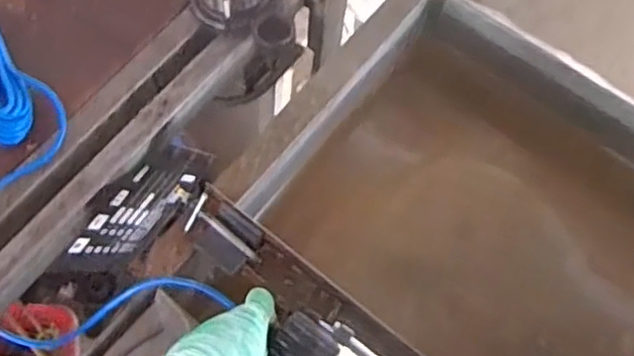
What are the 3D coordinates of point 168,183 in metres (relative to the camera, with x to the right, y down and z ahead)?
(-0.318, 0.011, 1.369)

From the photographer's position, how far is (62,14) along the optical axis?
881 millimetres

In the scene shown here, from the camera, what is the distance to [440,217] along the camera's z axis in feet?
3.090

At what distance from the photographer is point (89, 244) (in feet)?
4.237

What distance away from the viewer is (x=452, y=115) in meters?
1.056

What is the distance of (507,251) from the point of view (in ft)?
3.024

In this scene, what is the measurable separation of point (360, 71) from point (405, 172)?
20.1 cm

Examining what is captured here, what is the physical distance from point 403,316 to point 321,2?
466mm

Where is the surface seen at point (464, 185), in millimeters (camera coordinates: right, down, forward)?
(207, 9, 959)

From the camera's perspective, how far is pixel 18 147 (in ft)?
2.570

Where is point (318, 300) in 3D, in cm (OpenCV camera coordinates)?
(-0.1, 13.7, 74.5)

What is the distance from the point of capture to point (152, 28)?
2.943 ft

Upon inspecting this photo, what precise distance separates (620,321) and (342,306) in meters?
0.427

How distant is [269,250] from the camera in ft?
2.494

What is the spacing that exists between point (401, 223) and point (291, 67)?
281 mm

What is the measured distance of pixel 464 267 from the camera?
91.3cm

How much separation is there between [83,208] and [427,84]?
0.560 meters

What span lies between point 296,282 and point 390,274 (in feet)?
0.645
